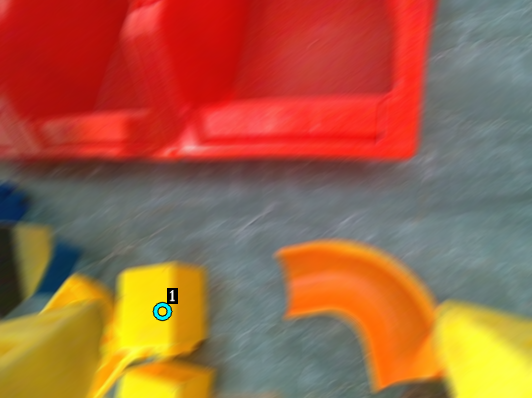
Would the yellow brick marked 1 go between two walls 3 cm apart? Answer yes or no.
no

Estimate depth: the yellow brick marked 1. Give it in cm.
15.3 cm

